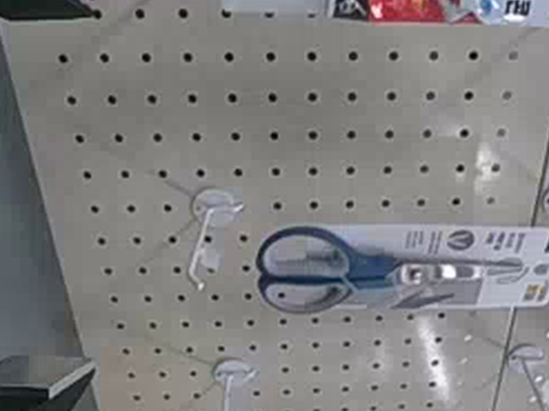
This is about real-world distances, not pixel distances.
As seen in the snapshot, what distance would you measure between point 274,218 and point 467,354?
23.5 centimetres

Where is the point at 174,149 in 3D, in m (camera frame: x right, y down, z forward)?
(-0.074, -0.042, 0.372)

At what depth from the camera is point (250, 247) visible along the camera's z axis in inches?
15.99

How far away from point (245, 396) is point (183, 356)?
0.248 feet

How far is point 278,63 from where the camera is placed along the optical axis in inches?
13.36

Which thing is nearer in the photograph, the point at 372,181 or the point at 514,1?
the point at 514,1

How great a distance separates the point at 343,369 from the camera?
1.517 feet

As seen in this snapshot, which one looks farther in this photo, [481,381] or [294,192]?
[481,381]

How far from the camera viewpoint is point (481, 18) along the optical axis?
23.2 cm

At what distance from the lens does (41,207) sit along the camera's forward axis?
0.44 metres

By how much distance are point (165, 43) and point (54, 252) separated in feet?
0.76

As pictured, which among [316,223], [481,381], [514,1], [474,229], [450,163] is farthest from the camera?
[481,381]

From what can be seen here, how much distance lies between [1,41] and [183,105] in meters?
0.15

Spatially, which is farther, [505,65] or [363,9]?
[505,65]

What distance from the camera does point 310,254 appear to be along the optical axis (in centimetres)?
30.8

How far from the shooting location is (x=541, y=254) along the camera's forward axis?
295 millimetres

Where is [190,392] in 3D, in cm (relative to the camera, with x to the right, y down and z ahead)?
(-8.0, 18.0, 48.0)

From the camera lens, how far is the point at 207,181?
38.2cm

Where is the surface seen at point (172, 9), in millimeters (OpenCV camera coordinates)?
(-68, -132, 329)

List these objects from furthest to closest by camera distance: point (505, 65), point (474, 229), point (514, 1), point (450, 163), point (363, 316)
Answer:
point (363, 316), point (450, 163), point (505, 65), point (474, 229), point (514, 1)

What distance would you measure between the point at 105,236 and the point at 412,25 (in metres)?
0.29

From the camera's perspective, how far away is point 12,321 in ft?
1.64

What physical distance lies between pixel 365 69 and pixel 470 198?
0.449 ft
